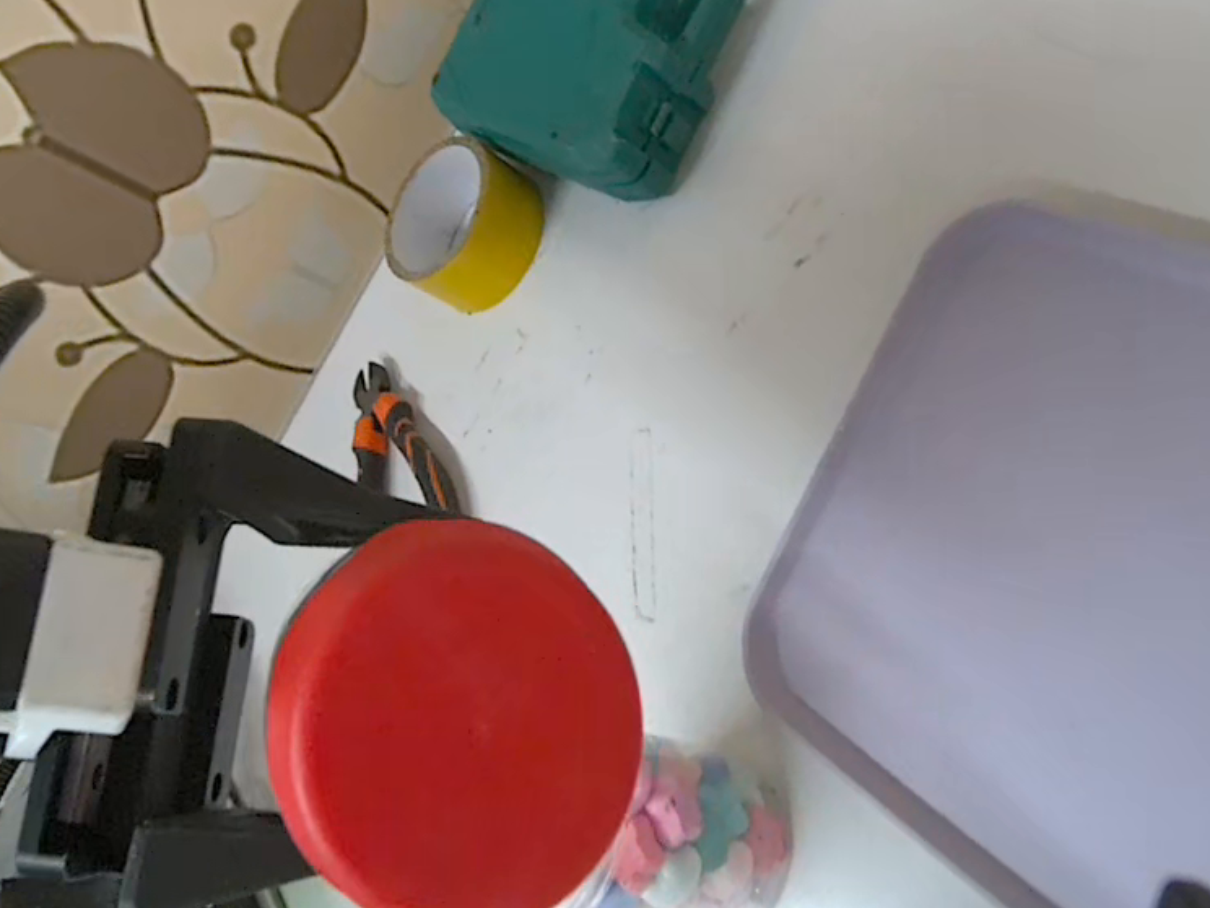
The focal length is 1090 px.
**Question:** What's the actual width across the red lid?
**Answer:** The estimated width of the red lid is 70 mm.

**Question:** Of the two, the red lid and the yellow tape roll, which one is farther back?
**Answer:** Of the red lid and the yellow tape roll, the one with the larger depth is the yellow tape roll.

